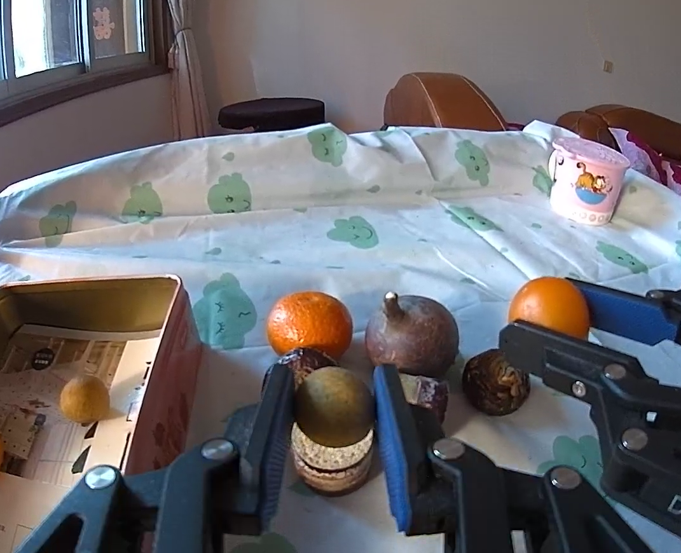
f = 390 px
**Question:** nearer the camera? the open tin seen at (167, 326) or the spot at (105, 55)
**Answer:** the open tin seen at (167, 326)

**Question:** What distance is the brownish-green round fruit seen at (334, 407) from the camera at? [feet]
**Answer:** 0.4 feet

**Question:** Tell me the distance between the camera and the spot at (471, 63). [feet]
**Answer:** 7.0 feet

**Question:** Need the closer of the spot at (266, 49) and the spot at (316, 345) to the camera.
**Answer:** the spot at (316, 345)

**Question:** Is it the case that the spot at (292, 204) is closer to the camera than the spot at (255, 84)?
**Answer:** yes

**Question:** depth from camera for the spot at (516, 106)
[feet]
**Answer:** 7.4 feet

